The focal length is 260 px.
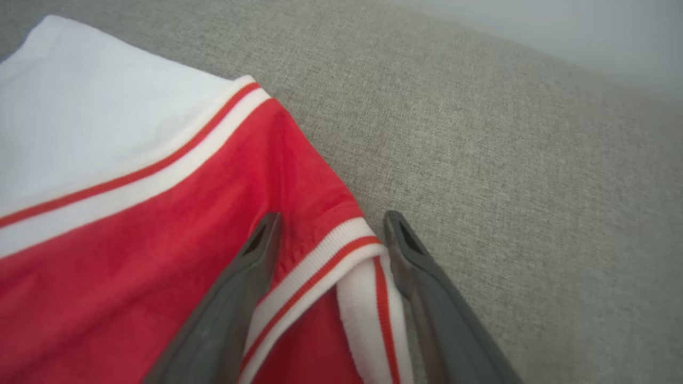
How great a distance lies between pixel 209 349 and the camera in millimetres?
60

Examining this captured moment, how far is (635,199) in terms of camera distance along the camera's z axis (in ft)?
0.390

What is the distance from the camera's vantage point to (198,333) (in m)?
0.062
